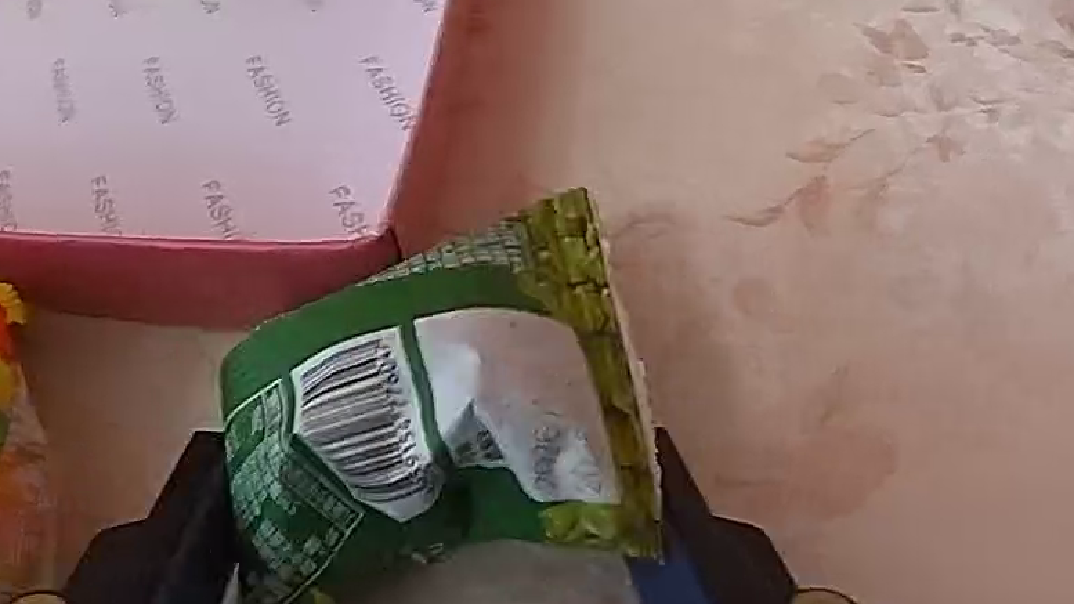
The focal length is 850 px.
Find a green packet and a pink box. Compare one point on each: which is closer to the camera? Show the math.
Green packet: pixel (459, 397), depth ≈ 9.3 cm
Pink box: pixel (191, 141), depth ≈ 17.1 cm
Comparison: 9.3 < 17.1
Answer: green packet
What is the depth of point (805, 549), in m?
0.113
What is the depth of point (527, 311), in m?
0.098
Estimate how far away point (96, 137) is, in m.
0.174
